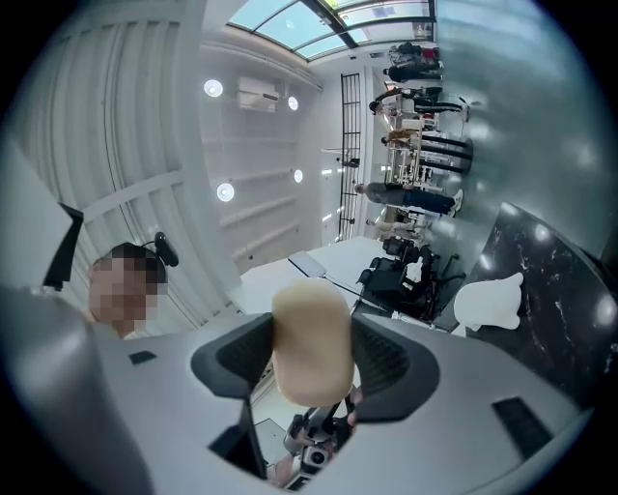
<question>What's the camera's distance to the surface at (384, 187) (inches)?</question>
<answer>Approximately 82.9 in.</answer>
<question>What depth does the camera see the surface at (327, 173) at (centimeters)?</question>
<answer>Approximately 664.7 cm.</answer>
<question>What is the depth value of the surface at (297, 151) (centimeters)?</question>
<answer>Approximately 650.1 cm.</answer>
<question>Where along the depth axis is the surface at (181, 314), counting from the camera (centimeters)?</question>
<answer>Approximately 146.9 cm.</answer>
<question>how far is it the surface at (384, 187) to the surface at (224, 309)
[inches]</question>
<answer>Approximately 128.1 in.</answer>
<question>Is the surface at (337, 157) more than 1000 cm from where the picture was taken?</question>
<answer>No.</answer>
